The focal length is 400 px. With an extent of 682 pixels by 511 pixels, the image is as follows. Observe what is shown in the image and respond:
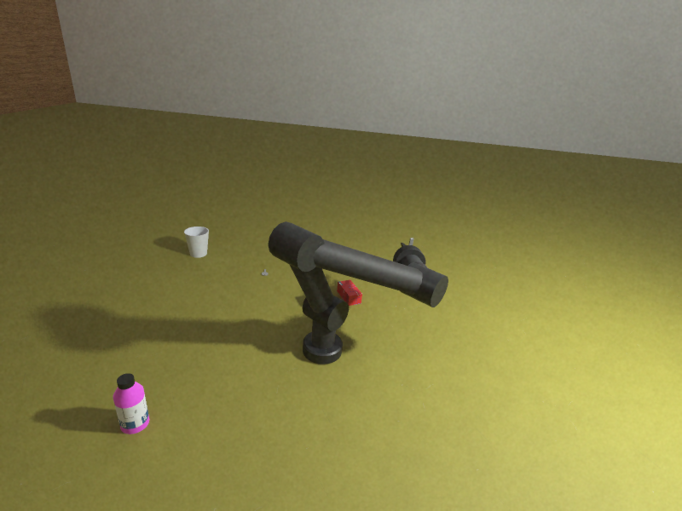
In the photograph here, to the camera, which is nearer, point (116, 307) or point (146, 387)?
point (146, 387)

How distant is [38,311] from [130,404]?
58.0cm

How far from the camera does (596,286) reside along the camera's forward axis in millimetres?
1528

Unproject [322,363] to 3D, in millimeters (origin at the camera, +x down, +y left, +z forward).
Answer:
(277, 47, 1020)

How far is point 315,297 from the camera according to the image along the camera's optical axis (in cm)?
91.7

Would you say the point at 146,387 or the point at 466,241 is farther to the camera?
the point at 466,241

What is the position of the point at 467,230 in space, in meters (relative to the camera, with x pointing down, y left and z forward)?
(-0.122, -0.614, 1.927)

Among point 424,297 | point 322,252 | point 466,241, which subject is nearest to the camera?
point 322,252

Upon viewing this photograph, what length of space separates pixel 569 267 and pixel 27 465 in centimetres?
181.7

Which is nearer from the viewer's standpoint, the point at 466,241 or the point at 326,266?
the point at 326,266

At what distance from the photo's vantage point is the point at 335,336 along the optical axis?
1075mm

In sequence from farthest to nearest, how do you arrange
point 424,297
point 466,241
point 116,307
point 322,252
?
point 466,241
point 116,307
point 424,297
point 322,252

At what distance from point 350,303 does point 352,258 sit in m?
0.447

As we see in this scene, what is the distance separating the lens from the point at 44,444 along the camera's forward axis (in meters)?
0.768

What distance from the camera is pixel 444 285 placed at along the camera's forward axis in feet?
3.068

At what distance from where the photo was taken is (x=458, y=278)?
149.6 cm

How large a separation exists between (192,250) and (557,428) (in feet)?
4.068

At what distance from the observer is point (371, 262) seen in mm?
865

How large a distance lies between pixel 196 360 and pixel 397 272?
21.71 inches

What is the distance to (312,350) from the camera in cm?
101.8

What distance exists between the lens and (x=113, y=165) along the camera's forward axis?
2364mm

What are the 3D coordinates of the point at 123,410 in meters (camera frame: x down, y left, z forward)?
(0.302, 0.423, 0.772)

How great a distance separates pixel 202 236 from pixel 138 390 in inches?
28.81
